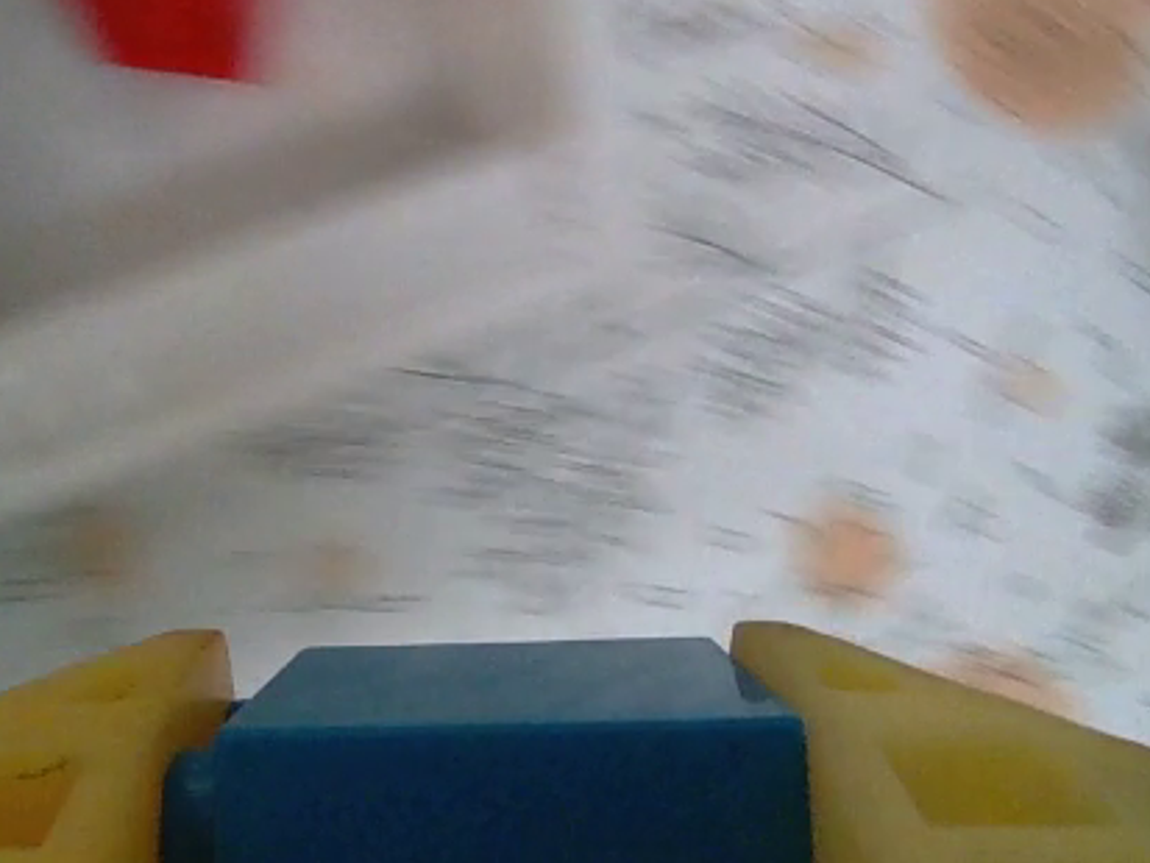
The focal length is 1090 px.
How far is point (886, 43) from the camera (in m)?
0.226
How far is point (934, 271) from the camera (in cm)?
20.9
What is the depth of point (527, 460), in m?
0.195
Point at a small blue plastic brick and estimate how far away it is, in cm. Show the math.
Pixel: (530, 797)
Edge pixels: (165, 798), (806, 798)
Size in pixels = 806 - 165 = 641 px
Physical size ≈ 4.3 cm
Distance = focal length * physical size / size in pixels = 1090 * 4.3 / 641 = 7.3 cm
